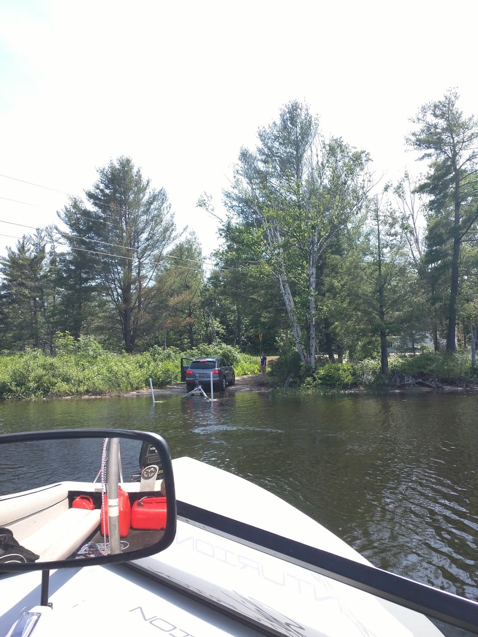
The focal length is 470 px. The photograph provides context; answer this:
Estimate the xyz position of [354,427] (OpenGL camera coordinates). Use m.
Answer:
(2.93, -2.77, -12.05)

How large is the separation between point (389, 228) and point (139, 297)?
2233cm

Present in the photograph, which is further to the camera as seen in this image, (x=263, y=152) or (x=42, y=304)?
(x=42, y=304)

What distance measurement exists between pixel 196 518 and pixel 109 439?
0.75m

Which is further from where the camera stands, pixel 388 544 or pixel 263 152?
pixel 263 152

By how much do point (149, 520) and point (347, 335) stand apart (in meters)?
22.3

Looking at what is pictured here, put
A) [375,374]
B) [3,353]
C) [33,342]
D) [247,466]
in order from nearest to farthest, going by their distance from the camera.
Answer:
1. [247,466]
2. [375,374]
3. [3,353]
4. [33,342]

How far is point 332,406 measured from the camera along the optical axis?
1659cm

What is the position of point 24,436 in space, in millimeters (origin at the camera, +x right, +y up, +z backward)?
(-844, -463, -1860)

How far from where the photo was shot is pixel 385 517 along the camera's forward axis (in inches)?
234

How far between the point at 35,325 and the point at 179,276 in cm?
1660

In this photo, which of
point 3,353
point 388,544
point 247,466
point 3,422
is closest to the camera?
point 388,544

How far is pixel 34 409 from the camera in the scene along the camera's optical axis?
17.7m

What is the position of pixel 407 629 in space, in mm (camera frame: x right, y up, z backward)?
(717, -1324, -2014)

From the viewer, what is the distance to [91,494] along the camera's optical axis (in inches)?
84.7

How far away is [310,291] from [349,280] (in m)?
2.06

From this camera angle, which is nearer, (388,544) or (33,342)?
(388,544)

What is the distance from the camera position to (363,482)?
24.0ft

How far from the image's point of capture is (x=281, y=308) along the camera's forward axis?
89.6 ft

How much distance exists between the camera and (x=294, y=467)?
834 centimetres

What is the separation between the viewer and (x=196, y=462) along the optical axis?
391cm

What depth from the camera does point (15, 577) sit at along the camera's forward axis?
82.7 inches

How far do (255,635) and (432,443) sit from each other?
915 centimetres
